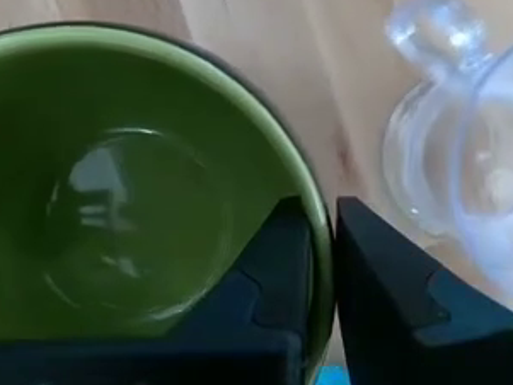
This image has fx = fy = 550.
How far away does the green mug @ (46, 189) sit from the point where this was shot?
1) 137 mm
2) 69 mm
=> 1
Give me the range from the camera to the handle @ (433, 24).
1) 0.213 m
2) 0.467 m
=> 1
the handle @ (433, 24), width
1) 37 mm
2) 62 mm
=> 1
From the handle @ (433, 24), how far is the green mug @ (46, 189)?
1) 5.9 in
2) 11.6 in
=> 1
